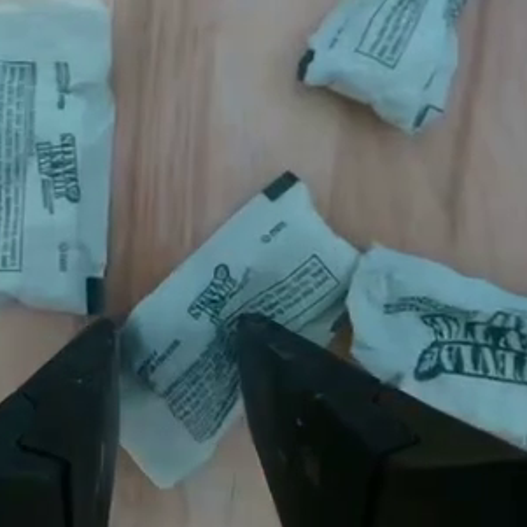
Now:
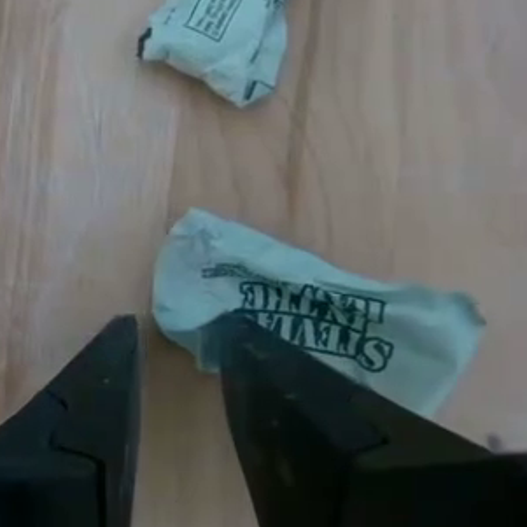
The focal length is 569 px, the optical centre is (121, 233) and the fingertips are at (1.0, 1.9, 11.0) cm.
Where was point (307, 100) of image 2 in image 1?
[471, 115]
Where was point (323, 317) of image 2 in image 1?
[497, 344]
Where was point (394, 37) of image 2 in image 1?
out of view
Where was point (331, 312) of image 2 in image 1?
[505, 338]
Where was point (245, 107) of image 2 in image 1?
[415, 134]
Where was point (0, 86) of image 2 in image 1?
[152, 112]
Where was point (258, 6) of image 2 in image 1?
[437, 26]
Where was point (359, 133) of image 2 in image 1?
[525, 149]
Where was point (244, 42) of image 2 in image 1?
[421, 69]
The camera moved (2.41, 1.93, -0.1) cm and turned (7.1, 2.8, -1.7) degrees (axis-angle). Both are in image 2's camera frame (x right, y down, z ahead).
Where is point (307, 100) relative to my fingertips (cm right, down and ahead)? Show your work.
In image 1: (471, 115)
Lens distortion: small
Without the rotation = (471, 115) rotated by (-7.1, -2.8, 1.7) degrees = (431, 199)
Disparity in x = 431 - 307 = 124 px
Pixels from centre = 431 - 121 = 310 px
Depth = (focal length * move right - pixels from centre * move ahead) / disparity = (569 * 2.41 - 310 * (-0.1)) / 124 = (1371.29 - (-31)) / 124 = 1402.29 / 124 = 11.3 cm
Right of the camera = (x - centre x) * depth / focal length = (307 - 121) * 11.3 / 569 = 3.7 cm
Down from the camera = (y - centre y) * depth / focal length = (100 - 233) * 11.3 / 569 = -2.6 cm
Offset = (right, down, depth) - fingertips = (3.7, -2.6, 11.3) - (1.0, 1.9, 11.0) = (2.7, -4.5, 0.3) cm
Between the fingers? no
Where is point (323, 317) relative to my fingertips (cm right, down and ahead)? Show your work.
In image 1: (497, 344)
Lens distortion: small
Without the rotation = (497, 344) rotated by (-7.1, -2.8, 1.7) degrees = (465, 426)
Disparity in x = 465 - 323 = 142 px
Pixels from centre = 465 - 121 = 344 px
Depth = (focal length * move right - pixels from centre * move ahead) / disparity = (569 * 2.41 - 344 * (-0.1)) / 142 = (1371.29 - (-34.4)) / 142 = 1405.69 / 142 = 9.9 cm
Right of the camera = (x - centre x) * depth / focal length = (323 - 121) * 9.9 / 569 = 3.5 cm
Down from the camera = (y - centre y) * depth / focal length = (317 - 233) * 9.9 / 569 = 1.5 cm
Offset = (right, down, depth) - fingertips = (3.5, 1.5, 9.9) - (1.0, 1.9, 11.0) = (2.5, -0.4, -1.1) cm
Between the fingers? maybe
